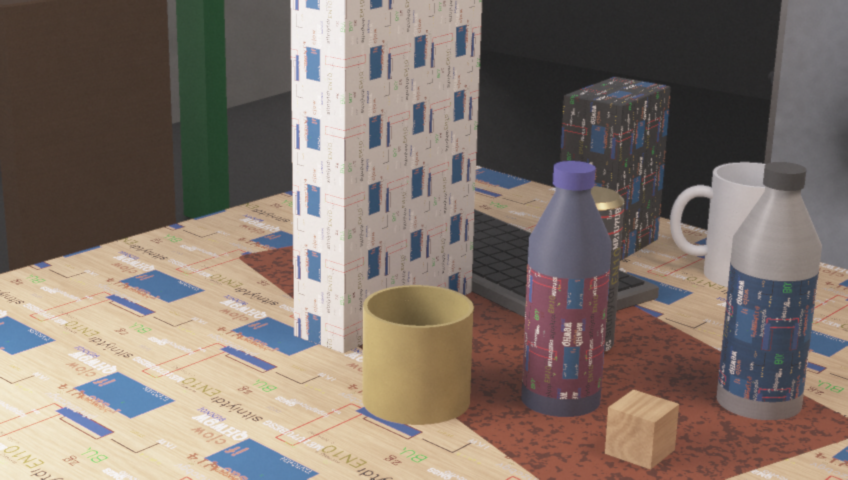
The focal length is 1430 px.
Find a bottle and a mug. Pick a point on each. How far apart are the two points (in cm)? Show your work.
Bottle: at (770, 301), depth ≈ 104.4 cm
Mug: at (417, 356), depth ≈ 103.7 cm
Gap across the image ≈ 26.1 cm
Depth gap = 104.4 − 103.7 = 0.7 cm
Straight-line distance = √(gap across the image² + depth gap²) = √(26.1² + 0.7²) = 26.1 cm
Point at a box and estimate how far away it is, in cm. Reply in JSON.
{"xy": [622, 148], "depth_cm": 133.8}
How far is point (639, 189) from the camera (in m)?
1.39
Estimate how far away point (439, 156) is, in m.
1.22
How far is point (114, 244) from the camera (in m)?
1.40
